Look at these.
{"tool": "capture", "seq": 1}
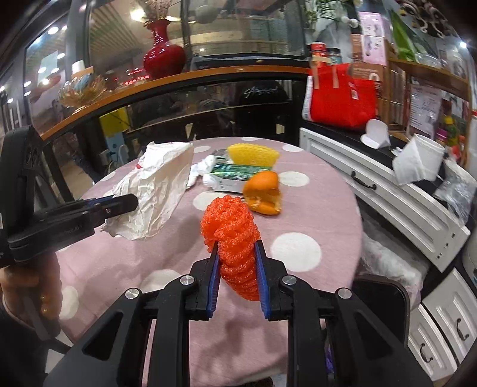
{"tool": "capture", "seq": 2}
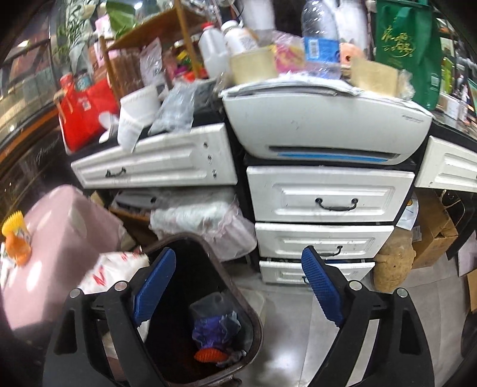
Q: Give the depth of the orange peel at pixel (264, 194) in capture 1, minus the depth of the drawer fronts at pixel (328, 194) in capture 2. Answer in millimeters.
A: -108 millimeters
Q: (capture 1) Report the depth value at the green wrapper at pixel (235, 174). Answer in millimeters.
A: 336 millimeters
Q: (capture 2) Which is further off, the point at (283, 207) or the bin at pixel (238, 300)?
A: the point at (283, 207)
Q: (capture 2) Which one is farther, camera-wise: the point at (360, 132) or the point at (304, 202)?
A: the point at (304, 202)
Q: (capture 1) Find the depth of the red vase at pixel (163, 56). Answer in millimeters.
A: 621 millimeters
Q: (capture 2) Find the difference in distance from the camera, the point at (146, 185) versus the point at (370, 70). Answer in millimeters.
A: 306 millimeters
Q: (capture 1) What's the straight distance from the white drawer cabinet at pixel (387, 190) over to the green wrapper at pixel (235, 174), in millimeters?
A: 443 millimeters
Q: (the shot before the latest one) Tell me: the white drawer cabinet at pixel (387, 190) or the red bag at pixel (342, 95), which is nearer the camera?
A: the white drawer cabinet
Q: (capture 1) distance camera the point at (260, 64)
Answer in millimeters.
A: 626 millimeters
